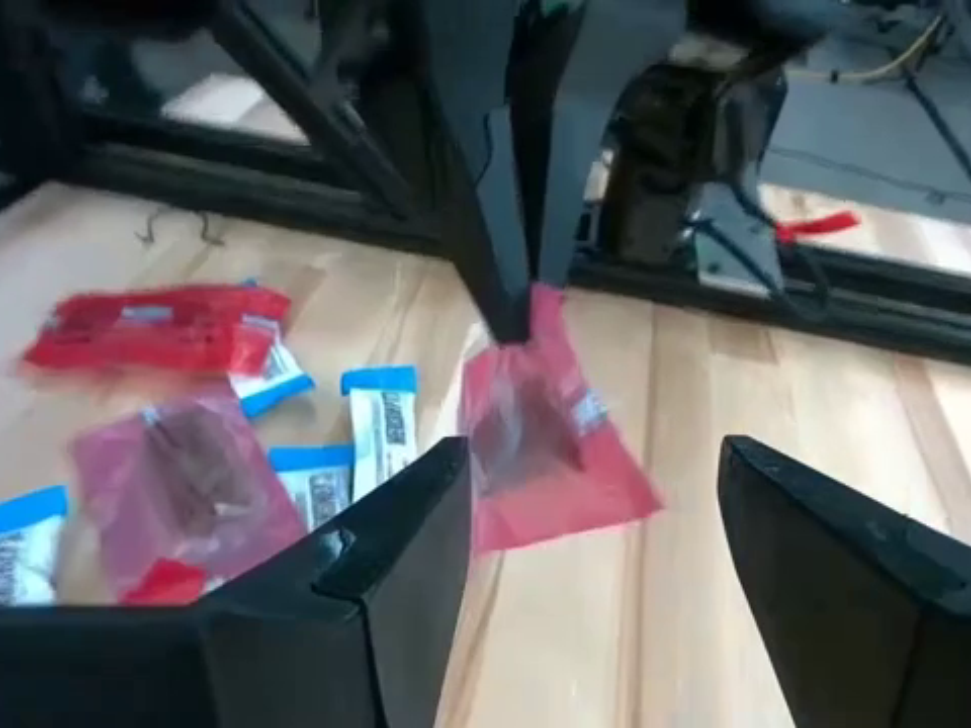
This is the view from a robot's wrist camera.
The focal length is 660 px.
If the gripper moves 0.5 inches in the direction it points, is it still short of the red packet near (561, 484), or not? yes
The red packet near (561, 484) is the target. How far do I shift sideways and vertically to align? Approximately 0.3 inches to the left and 0.7 inches down.
